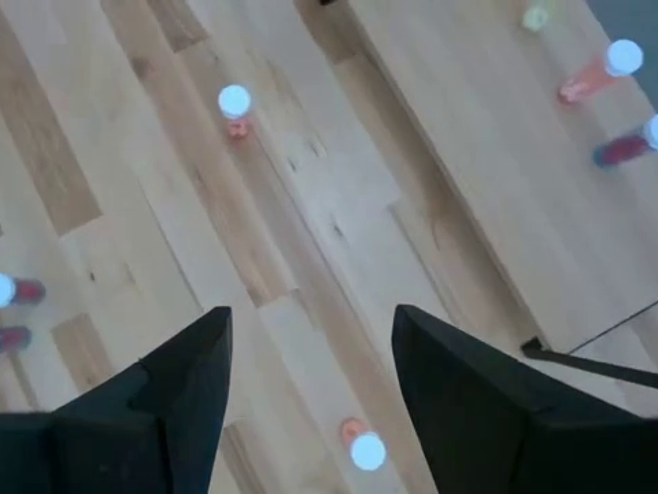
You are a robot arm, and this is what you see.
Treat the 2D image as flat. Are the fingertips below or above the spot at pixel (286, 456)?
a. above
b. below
a

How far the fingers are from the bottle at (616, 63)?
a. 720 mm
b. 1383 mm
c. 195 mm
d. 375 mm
d

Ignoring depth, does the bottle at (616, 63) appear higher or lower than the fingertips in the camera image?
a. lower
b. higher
b

